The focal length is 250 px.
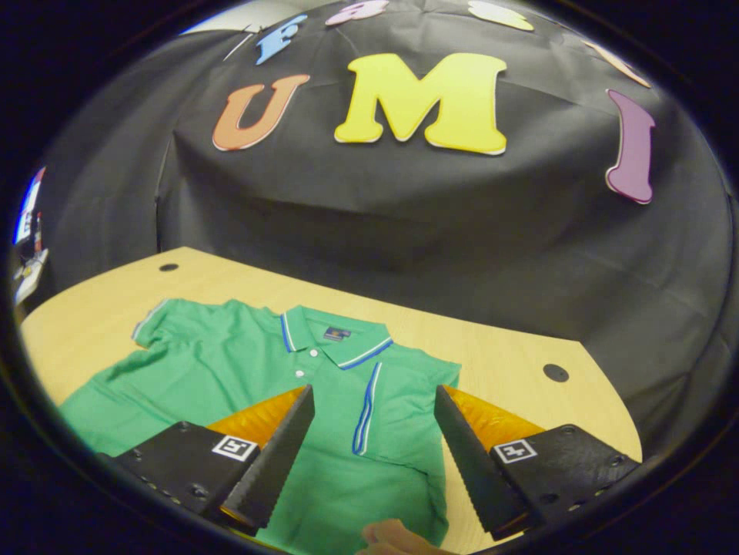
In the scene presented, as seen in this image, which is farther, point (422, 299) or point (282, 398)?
point (422, 299)

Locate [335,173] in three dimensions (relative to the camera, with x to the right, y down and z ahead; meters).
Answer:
(-0.073, -0.248, 0.471)

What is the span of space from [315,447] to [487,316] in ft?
1.417

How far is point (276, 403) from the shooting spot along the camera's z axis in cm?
11.4

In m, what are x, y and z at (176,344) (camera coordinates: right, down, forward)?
(-0.262, 0.099, 0.244)

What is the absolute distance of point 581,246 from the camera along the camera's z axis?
0.333 metres

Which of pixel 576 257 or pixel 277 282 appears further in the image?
pixel 277 282

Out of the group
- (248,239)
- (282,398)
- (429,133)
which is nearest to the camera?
(282,398)

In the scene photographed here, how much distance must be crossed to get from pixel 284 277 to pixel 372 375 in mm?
366

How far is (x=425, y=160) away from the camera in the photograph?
40.4 centimetres

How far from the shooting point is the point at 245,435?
0.077m

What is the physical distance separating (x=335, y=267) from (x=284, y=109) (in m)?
0.492

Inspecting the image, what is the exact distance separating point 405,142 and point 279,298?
419 mm

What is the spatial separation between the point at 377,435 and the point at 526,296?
405 millimetres

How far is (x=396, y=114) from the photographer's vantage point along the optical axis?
39.0cm

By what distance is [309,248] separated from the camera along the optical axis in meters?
0.551

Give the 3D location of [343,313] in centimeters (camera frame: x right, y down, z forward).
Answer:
(-4.6, 7.2, 43.2)

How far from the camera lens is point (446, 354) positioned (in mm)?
341

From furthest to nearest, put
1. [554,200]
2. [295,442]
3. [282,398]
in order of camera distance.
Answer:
[554,200] > [282,398] > [295,442]

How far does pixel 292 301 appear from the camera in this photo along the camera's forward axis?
1.460 ft

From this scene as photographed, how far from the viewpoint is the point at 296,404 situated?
0.116m

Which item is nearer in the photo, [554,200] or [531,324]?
[554,200]

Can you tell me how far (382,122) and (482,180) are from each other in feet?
0.795
